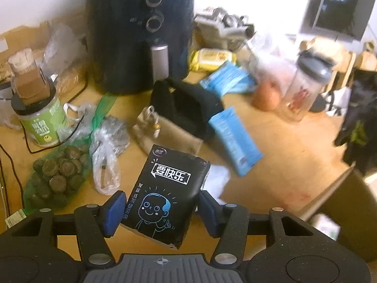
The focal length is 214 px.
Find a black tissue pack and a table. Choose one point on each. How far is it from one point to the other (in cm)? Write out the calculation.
Black tissue pack: at (166, 198), depth ≈ 14.2 cm
Table: at (292, 162), depth ≈ 39.5 cm
Difference in the image plane ≈ 27.7 cm
Depth difference = 39.5 − 14.2 = 25.3 cm
Distance = √(difference in the image plane² + depth difference²) = √(27.7² + 25.3²) = 37.5 cm
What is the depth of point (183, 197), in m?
0.14
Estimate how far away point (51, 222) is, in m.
0.08
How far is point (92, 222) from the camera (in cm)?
8.1
